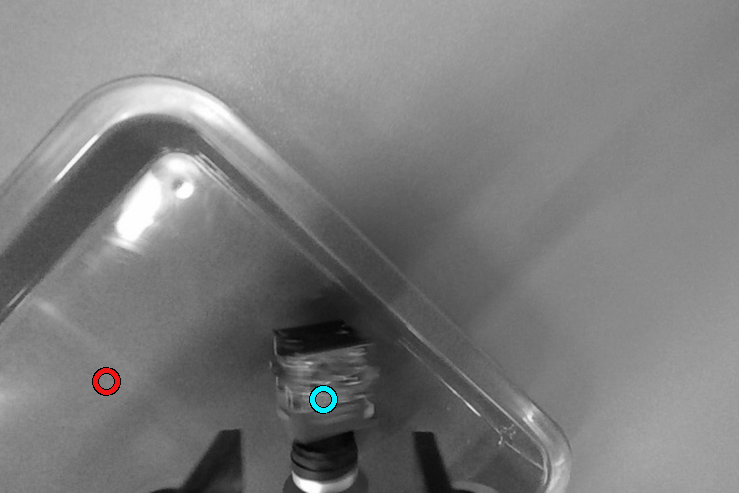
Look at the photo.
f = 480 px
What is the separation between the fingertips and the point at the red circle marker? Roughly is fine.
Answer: 11 centimeters
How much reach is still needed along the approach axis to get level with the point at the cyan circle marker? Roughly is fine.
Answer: 1 centimeter
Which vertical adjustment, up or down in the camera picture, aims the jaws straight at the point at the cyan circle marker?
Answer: up
